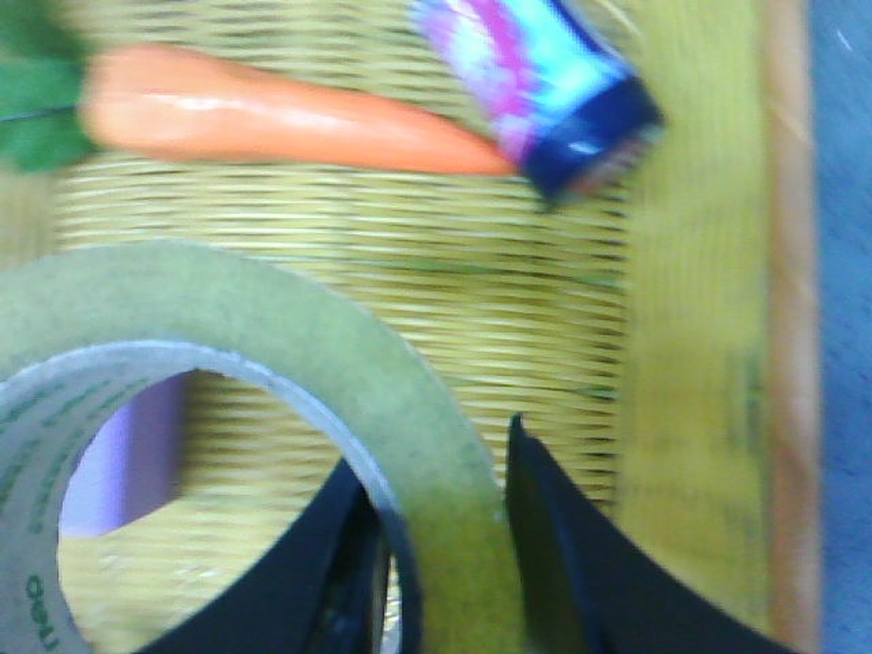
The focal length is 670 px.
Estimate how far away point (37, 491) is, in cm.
12.6
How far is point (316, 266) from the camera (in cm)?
26.2
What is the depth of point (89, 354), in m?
0.099
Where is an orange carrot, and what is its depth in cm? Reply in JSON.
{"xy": [173, 102], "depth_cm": 23.1}
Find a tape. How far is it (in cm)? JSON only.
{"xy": [101, 323], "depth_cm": 9.9}
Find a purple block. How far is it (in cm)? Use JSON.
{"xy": [126, 477], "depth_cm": 20.1}
